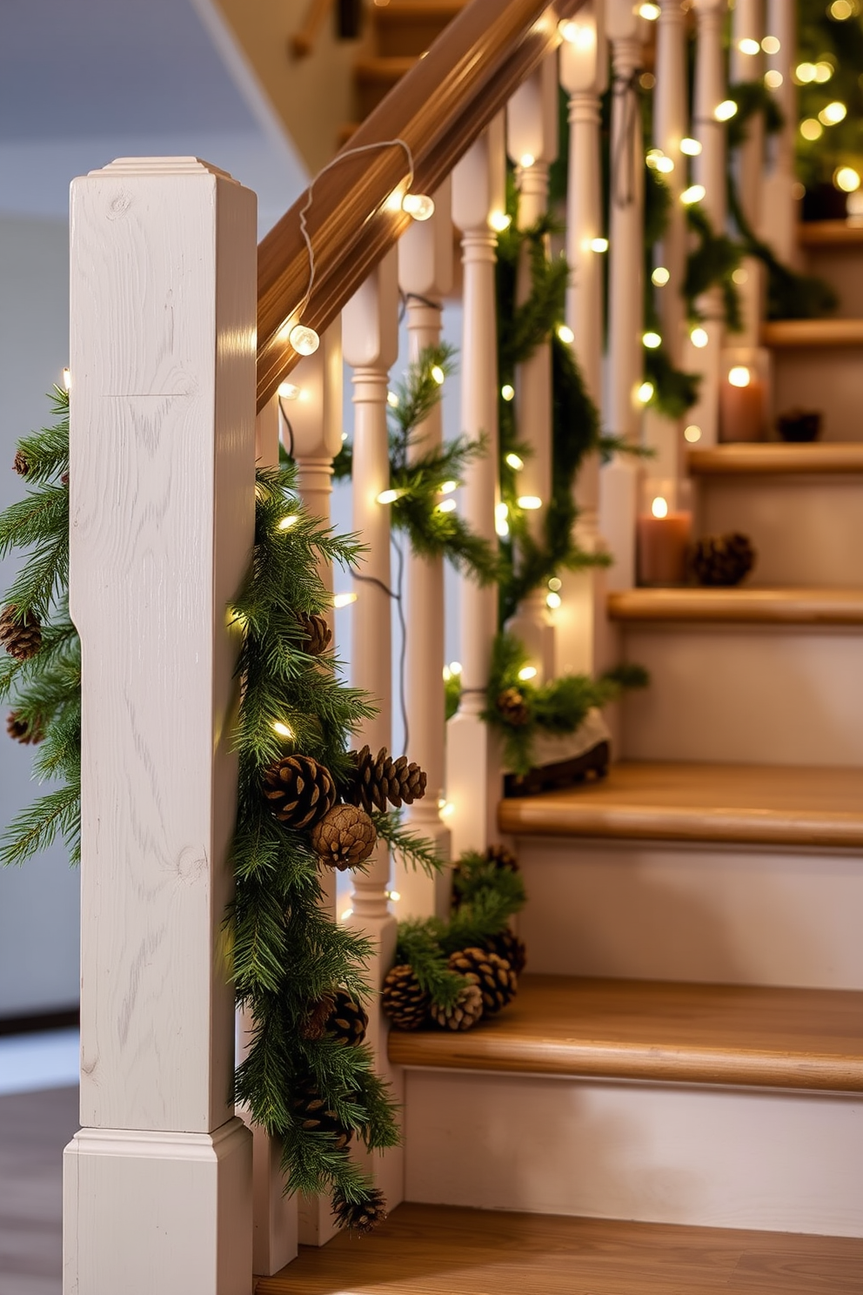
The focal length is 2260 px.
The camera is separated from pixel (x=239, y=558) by 169cm.
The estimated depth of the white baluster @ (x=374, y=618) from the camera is 196cm.
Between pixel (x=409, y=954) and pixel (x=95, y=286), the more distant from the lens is pixel (x=409, y=954).
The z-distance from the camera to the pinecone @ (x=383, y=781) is 175cm.
